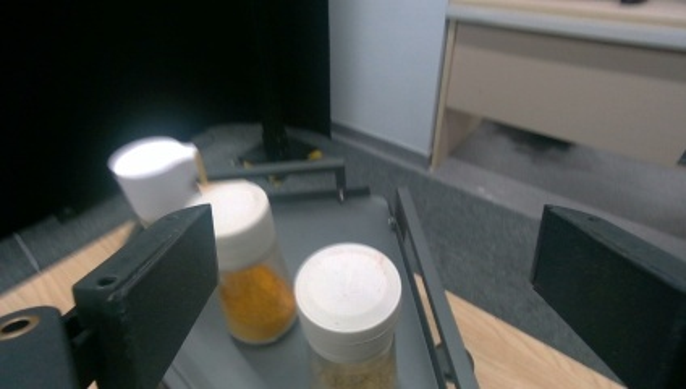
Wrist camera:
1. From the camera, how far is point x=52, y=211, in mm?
1428
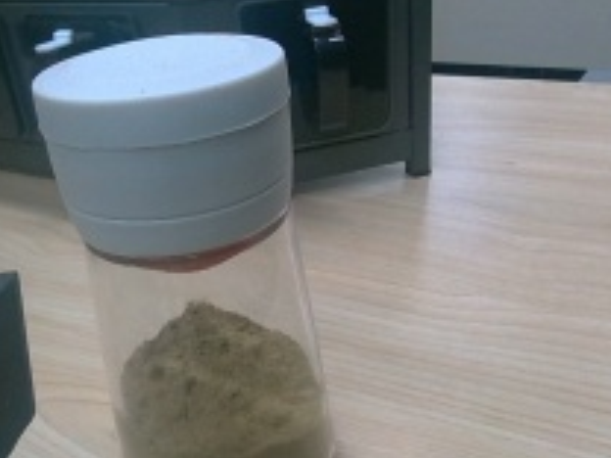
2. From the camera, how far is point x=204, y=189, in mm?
131
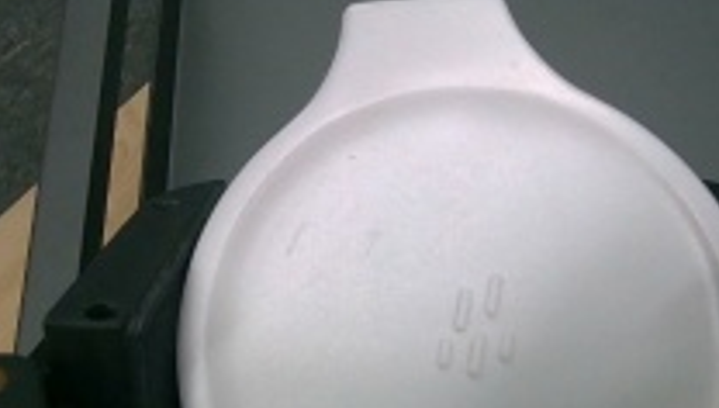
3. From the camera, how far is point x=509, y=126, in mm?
85
